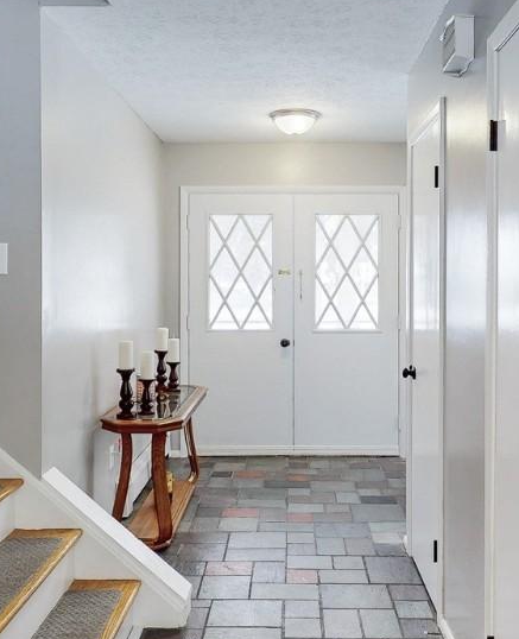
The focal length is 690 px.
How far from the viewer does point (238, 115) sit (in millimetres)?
4421

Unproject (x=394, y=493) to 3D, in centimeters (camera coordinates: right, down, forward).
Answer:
(86, 110, 435)

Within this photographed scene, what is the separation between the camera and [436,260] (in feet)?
8.95

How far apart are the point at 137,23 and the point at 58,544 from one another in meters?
2.04

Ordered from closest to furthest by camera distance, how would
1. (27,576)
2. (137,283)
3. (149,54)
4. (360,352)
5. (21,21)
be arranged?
(27,576) < (21,21) < (149,54) < (137,283) < (360,352)

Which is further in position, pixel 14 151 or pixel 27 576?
pixel 14 151

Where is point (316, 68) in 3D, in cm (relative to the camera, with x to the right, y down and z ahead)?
(28, -123, 341)

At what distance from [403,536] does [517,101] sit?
2.50 m

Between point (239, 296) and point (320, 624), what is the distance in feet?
9.99

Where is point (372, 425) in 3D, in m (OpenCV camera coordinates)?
(0.87, 0.82, 5.32)

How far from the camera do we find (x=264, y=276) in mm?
5343

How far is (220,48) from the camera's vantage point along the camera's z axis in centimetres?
314

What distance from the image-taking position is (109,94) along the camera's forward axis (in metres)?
3.71

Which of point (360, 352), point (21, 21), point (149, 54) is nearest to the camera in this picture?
point (21, 21)

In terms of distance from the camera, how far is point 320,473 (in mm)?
4840

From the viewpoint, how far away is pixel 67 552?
250cm

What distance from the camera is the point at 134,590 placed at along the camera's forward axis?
8.48ft

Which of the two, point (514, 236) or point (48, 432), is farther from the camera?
point (48, 432)

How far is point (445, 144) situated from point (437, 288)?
1.76ft

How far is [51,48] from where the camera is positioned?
278 centimetres

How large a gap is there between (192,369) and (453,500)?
10.5 feet

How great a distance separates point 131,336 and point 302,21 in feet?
7.11

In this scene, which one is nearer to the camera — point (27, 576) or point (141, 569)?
point (27, 576)
